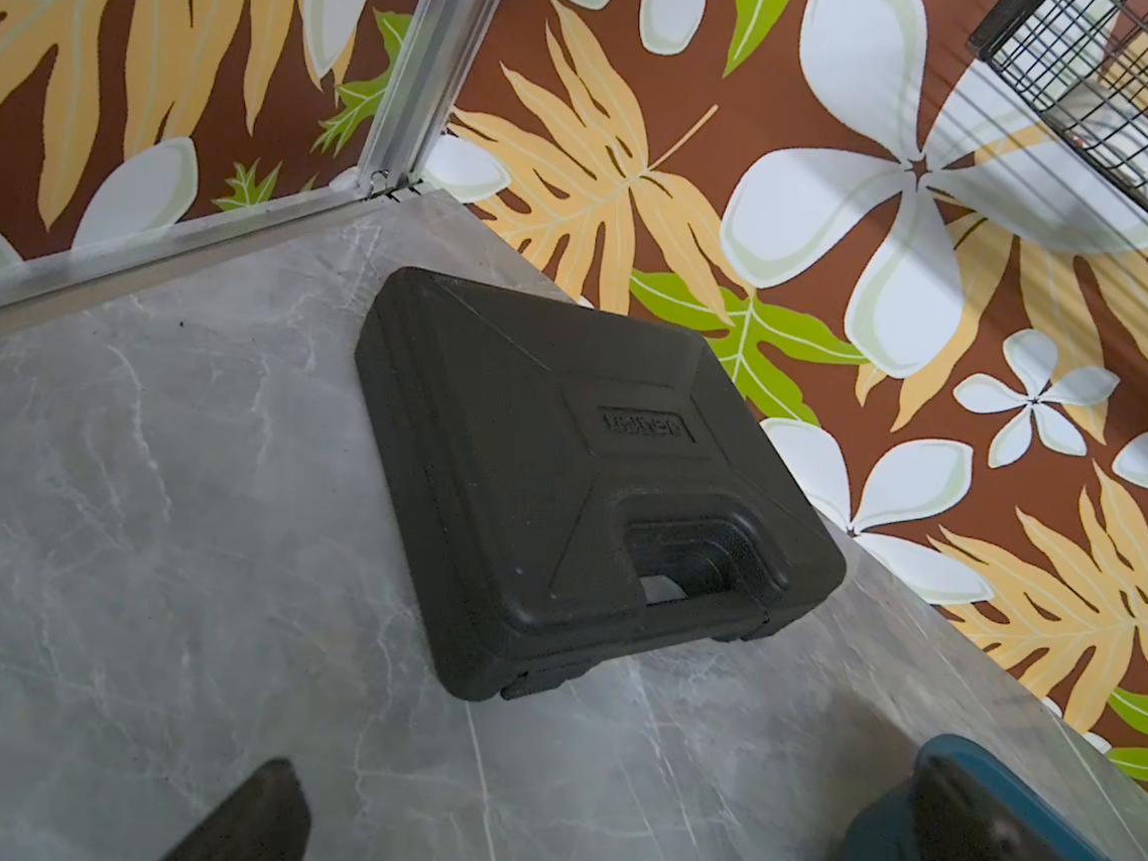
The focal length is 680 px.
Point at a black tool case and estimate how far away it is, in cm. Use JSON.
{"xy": [587, 489], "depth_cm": 28.9}
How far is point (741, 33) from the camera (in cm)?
45.3
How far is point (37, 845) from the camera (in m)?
0.179
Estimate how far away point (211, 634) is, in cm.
23.5
